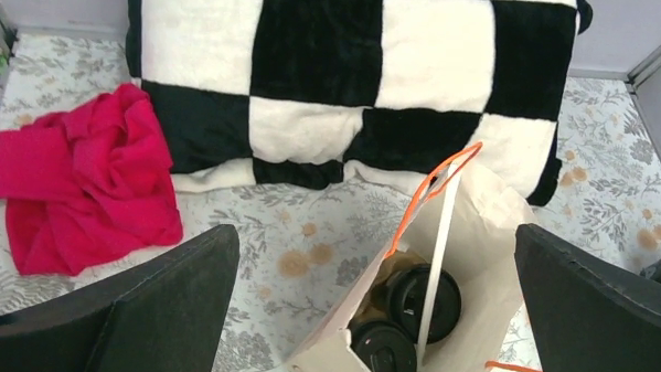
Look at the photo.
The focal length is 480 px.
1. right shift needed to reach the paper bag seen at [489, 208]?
Yes.
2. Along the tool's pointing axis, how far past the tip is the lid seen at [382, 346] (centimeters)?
9 cm forward.
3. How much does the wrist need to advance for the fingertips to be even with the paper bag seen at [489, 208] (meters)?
0.20 m forward.
